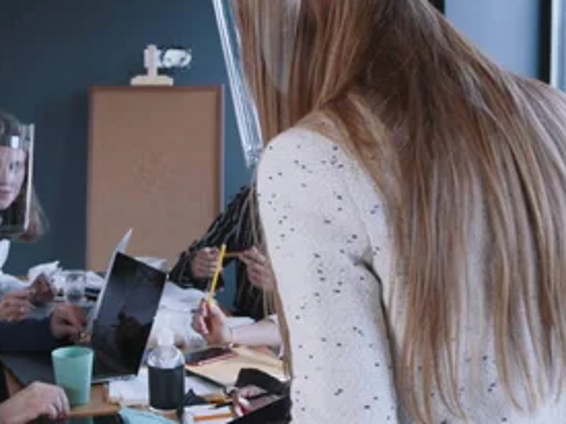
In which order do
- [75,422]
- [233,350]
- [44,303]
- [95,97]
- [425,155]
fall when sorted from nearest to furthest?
[425,155] → [75,422] → [233,350] → [44,303] → [95,97]

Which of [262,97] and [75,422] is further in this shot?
[75,422]

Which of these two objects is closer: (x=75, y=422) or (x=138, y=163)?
(x=75, y=422)

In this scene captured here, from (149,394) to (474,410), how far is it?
126 cm

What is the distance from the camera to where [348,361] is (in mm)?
893

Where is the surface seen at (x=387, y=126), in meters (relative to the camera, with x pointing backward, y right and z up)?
(-0.93, 0.09, 0.07)

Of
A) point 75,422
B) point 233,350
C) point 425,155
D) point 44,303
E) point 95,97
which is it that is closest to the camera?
point 425,155

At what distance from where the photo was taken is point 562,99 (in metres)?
1.03

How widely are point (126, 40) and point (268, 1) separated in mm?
4274

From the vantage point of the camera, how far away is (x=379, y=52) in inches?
38.7

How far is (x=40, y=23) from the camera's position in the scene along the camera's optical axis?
16.7 feet

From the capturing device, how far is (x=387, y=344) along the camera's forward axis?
3.02 feet

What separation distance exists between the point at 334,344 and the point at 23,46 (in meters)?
4.48

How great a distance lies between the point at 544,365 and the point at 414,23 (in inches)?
13.0

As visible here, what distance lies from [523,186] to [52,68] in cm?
445

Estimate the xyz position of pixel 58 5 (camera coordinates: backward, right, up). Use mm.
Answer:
(-5107, -1071, 987)

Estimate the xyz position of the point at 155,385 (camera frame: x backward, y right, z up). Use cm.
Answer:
(-206, -25, -34)

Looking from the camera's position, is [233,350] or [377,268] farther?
[233,350]

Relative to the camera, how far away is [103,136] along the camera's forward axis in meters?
5.08

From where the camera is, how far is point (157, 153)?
5097 millimetres

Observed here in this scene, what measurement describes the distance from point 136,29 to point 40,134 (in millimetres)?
693

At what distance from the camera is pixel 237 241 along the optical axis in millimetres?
3267

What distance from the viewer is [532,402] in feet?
3.08
